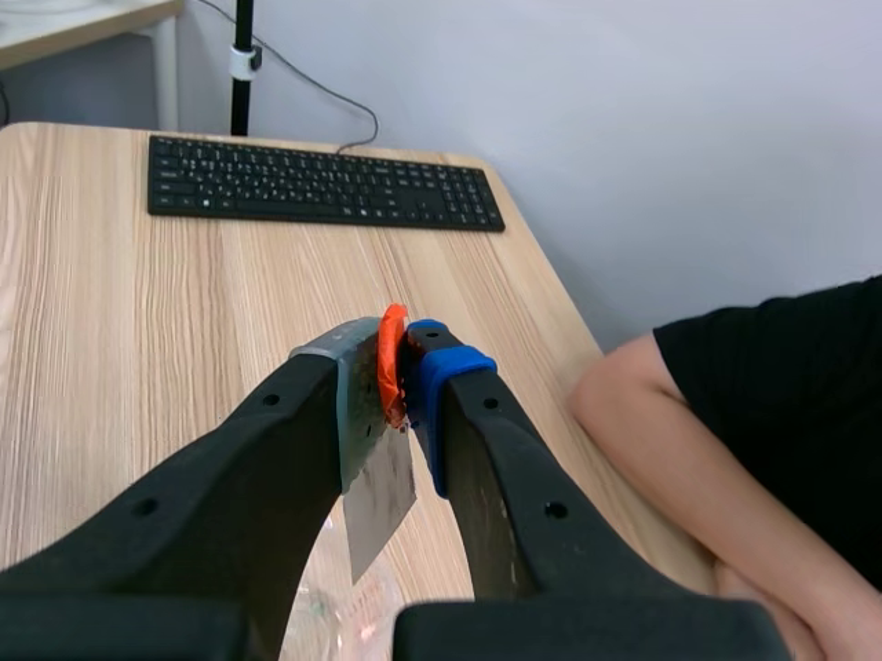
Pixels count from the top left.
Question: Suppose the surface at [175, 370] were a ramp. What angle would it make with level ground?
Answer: About 0 degrees

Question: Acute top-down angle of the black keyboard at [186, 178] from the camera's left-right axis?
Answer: About 16 degrees

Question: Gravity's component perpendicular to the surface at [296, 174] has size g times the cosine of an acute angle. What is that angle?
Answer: About 5 degrees

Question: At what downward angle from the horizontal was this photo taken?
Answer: About 48 degrees

